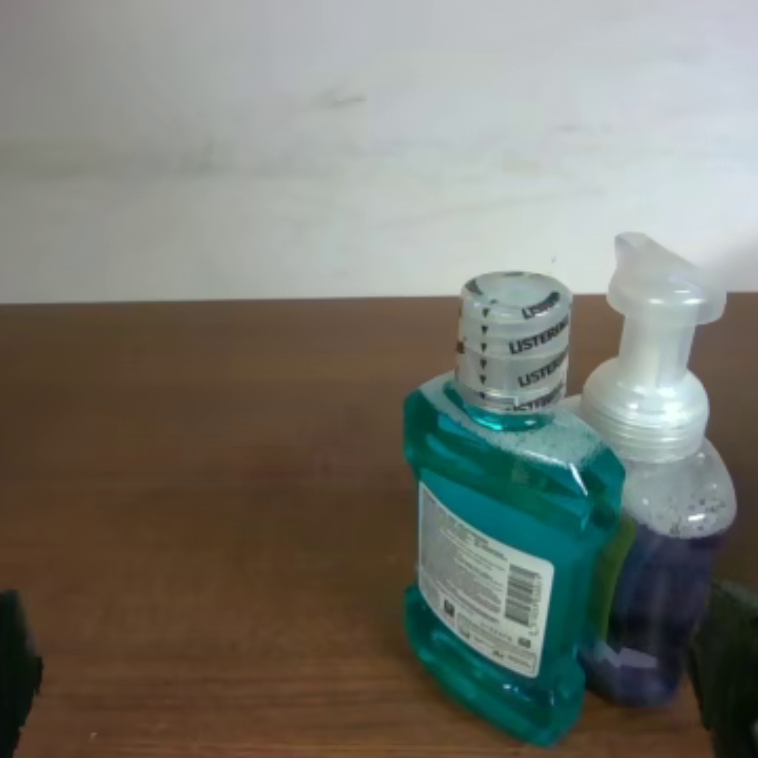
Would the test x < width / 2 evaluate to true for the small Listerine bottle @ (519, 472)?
no
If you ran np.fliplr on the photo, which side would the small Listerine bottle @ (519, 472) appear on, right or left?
left
